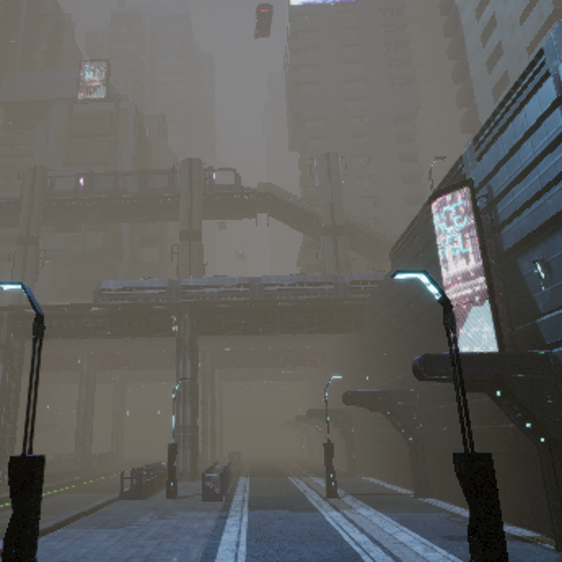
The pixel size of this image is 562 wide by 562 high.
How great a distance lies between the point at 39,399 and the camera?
73305 millimetres

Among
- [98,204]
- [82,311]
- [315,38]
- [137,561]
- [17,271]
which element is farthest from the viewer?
[315,38]

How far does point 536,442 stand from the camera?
14.9m

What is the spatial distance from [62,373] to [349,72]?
2292 inches

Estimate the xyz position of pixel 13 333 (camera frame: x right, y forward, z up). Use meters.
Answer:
(-20.07, 36.83, -3.91)

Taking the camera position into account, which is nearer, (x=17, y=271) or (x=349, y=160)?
(x=17, y=271)

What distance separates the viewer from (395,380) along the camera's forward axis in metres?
31.1

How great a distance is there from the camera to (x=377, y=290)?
34382 mm

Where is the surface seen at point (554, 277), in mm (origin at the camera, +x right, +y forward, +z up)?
(7401, 15547, 121)

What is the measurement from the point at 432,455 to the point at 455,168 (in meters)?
13.3

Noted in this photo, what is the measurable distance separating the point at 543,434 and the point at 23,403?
6915 cm

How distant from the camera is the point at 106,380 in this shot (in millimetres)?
69964

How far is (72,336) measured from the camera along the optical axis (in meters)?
37.7

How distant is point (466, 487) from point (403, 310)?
20299 millimetres

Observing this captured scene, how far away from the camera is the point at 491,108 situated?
163ft

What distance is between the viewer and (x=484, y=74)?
50496 millimetres

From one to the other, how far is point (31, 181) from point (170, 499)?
129 ft

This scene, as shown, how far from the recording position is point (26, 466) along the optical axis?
849 centimetres

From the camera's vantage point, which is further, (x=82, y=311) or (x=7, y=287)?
(x=82, y=311)

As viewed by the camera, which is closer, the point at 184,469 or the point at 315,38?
the point at 184,469

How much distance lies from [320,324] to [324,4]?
59118 millimetres

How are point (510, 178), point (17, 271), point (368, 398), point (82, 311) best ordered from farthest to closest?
1. point (17, 271)
2. point (82, 311)
3. point (368, 398)
4. point (510, 178)

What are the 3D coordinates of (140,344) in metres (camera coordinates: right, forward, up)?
(-14.70, 52.77, -6.56)
